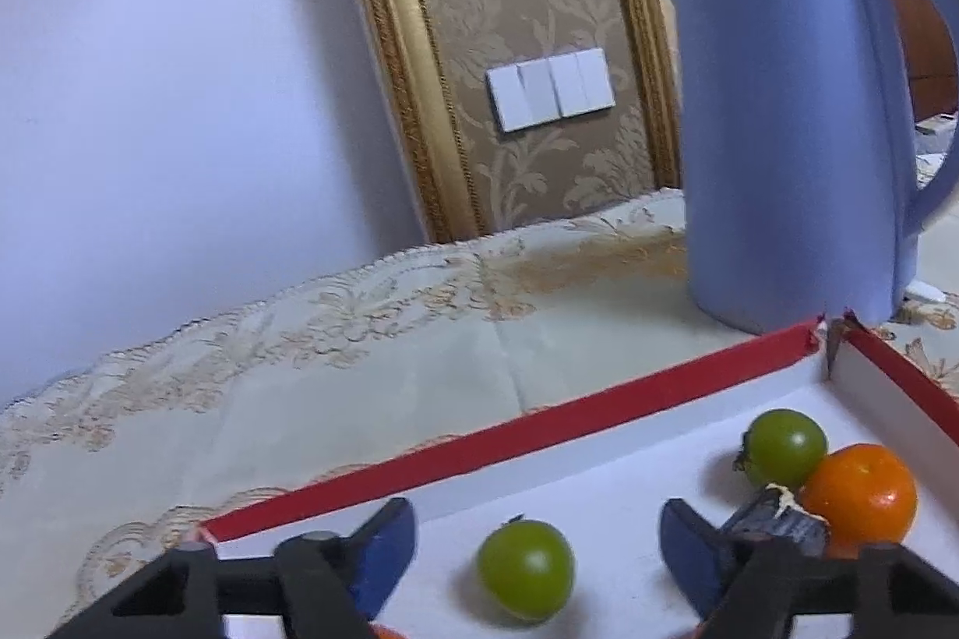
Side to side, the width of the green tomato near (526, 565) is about 3.1cm.
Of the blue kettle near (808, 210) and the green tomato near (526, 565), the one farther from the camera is the blue kettle.
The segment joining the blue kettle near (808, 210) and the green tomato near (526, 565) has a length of 22.1cm.
